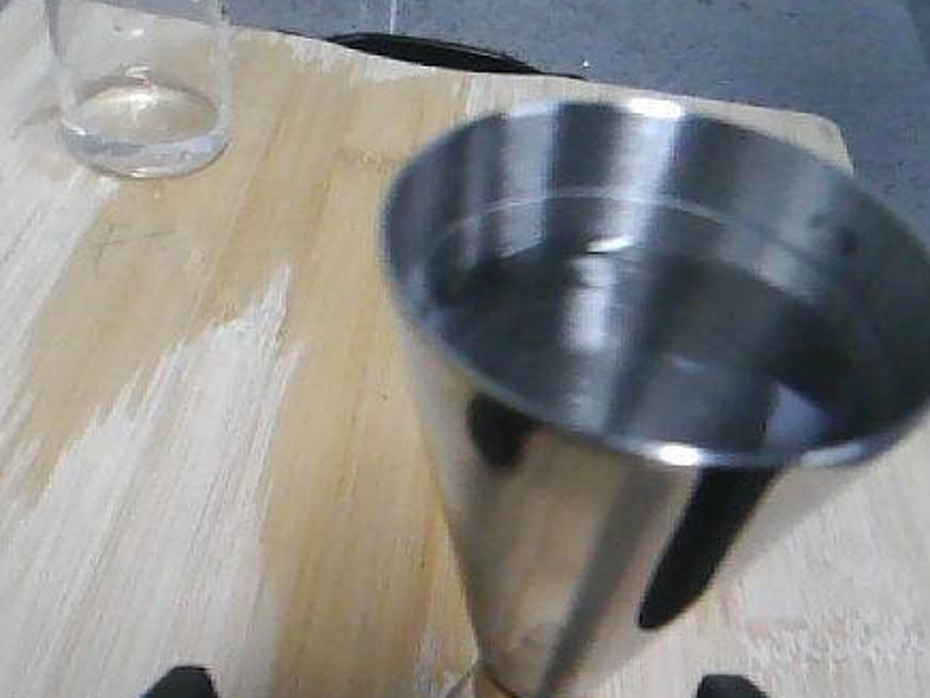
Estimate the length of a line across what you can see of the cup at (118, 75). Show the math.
True size: about 4.4 cm
Edges: (56, 75), (229, 75)
Apparent size = 229 - 56 = 173 px
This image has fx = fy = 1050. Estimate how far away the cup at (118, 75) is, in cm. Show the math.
Distance from the camera = focal length * true size / apparent size = 1050 * 4.4 / 173 = 26.7 cm
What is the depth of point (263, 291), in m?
0.260
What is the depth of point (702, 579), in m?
0.090
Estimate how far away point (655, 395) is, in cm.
10.4
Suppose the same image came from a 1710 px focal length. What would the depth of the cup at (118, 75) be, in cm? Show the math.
Distance from the camera = focal length * true size / apparent size = 1710 * 4.4 / 173 = 43.5 cm
